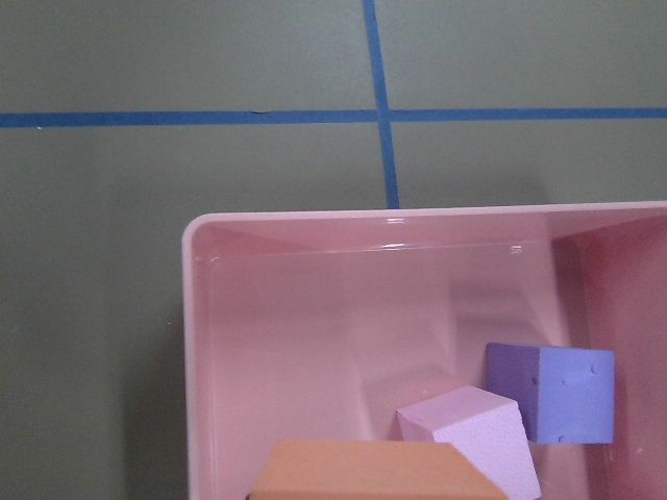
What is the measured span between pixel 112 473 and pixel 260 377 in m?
0.107

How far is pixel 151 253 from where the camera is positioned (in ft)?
1.063

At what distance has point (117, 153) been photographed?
328 mm

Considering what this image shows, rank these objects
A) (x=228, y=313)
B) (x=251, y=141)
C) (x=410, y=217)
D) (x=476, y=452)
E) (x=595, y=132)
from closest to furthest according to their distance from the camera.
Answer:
(x=410, y=217), (x=476, y=452), (x=228, y=313), (x=251, y=141), (x=595, y=132)

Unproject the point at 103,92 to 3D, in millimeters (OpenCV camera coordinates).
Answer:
(-157, -110, 331)

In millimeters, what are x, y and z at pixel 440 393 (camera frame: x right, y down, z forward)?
(77, 101, 347)

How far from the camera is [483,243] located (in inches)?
14.17

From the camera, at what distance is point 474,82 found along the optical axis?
0.396m

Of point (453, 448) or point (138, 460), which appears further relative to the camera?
point (138, 460)

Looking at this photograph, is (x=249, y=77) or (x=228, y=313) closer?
(x=228, y=313)

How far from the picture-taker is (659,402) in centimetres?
32.9

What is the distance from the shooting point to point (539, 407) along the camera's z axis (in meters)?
0.299

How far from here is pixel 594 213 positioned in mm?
290

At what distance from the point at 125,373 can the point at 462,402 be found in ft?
0.720

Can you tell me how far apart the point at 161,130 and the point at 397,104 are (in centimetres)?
17.8

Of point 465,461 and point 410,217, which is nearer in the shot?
point 465,461

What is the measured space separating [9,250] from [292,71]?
8.97 inches

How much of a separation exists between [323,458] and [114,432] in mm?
202

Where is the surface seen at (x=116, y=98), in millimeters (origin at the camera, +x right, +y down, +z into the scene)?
(-149, -106, 332)

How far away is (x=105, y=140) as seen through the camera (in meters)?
0.327

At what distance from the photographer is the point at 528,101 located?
0.406m

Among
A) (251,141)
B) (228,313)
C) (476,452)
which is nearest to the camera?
(476,452)

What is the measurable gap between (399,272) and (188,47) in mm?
223
